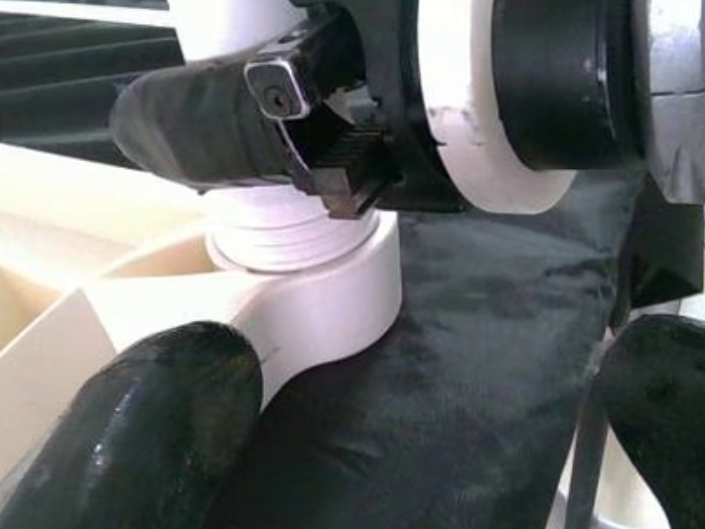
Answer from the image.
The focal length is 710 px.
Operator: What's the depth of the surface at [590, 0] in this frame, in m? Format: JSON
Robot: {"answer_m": 0.099}
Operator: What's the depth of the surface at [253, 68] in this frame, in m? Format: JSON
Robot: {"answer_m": 0.116}
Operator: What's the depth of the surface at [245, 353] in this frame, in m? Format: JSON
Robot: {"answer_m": 0.094}
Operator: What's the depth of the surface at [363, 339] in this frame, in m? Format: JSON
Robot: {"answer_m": 0.225}
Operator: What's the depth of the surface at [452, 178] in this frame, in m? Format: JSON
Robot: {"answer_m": 0.118}
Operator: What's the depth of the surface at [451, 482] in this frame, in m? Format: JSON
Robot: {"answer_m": 0.178}
